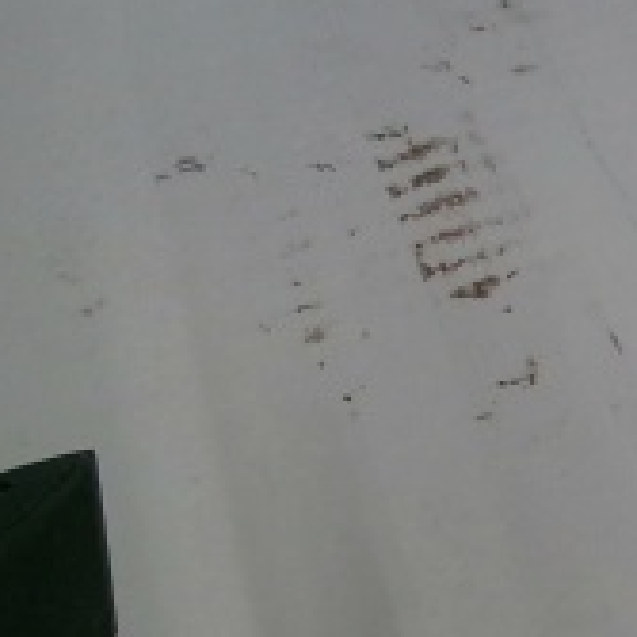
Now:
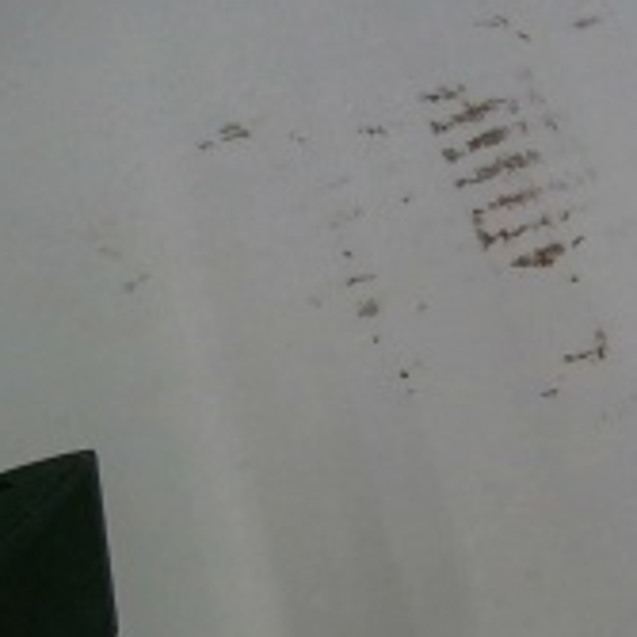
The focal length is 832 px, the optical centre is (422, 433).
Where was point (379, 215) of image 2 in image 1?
[326, 247]
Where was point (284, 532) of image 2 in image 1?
[232, 545]
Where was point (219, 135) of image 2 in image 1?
[174, 168]
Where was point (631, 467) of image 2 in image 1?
[557, 486]
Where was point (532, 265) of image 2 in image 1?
[468, 296]
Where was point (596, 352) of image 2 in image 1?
[528, 379]
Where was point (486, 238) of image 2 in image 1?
[426, 270]
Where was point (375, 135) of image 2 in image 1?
[324, 171]
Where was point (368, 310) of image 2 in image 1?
[314, 337]
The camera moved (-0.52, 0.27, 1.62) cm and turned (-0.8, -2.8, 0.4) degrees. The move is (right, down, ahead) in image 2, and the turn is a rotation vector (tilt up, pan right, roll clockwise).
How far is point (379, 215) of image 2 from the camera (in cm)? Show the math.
In image 1: (326, 247)
Lens distortion: small
With the camera's turn undone = (326, 247) rotated by (0.8, 2.8, -0.4) degrees = (365, 236)
Shift in y = 236 - 215 = 21 px
Pixels from centre = 236 - 433 = -197 px
Depth = (focal length × move down - pixels from centre × move ahead) / shift = (832 × 0.27 - (-197) × 1.62) / 21 = (224.64 - (-319.14)) / 21 = 543.78 / 21 = 25.9 cm
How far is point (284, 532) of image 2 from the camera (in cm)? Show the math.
In image 1: (232, 545)
Lens distortion: small
With the camera's turn undone = (232, 545) rotated by (0.8, 2.8, -0.4) degrees = (275, 533)
Shift in x = 275 - 284 = -9 px, too small to triangulate
Depth by eye ≈ 21.9 cm
